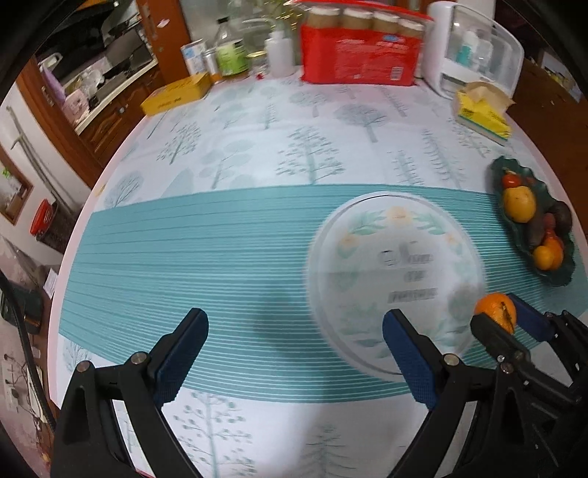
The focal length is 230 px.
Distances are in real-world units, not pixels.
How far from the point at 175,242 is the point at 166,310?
81mm

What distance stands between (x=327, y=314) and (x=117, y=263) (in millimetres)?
273

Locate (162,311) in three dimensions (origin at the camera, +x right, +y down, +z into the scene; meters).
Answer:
(-0.137, 0.066, 0.203)

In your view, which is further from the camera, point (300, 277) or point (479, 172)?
point (479, 172)

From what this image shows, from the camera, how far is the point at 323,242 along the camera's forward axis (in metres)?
0.223

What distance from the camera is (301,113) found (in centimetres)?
33.9

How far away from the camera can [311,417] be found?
0.492 ft

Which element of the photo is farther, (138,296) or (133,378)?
(138,296)

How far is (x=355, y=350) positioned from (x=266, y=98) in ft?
1.498

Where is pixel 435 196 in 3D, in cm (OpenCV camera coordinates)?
(17.9, -6.6, 23.8)

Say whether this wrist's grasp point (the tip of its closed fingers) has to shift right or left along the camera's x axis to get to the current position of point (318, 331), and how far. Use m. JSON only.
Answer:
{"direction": "right", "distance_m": 0.022}

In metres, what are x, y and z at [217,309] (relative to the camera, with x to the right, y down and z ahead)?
(-0.071, 0.057, 0.201)

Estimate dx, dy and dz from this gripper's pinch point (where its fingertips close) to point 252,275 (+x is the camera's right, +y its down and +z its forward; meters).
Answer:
(-0.039, -0.009, 0.083)

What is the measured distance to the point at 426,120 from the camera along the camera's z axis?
319 millimetres

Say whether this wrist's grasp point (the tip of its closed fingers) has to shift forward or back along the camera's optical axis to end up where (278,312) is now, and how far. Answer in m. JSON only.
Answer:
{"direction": "forward", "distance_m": 0.065}

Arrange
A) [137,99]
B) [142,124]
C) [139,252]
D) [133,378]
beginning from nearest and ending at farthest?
[133,378]
[139,252]
[142,124]
[137,99]

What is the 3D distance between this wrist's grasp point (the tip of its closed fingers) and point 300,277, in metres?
0.079

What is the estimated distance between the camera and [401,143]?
28.7cm

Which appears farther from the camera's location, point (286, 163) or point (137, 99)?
point (137, 99)

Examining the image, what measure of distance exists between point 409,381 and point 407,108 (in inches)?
18.20

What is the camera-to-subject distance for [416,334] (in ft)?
0.268

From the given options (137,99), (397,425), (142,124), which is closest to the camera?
(397,425)

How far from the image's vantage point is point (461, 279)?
0.619 feet

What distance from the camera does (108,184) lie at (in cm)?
32.5

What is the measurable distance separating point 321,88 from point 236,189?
320 millimetres

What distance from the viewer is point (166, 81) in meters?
0.504

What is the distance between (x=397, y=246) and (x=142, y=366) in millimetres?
227
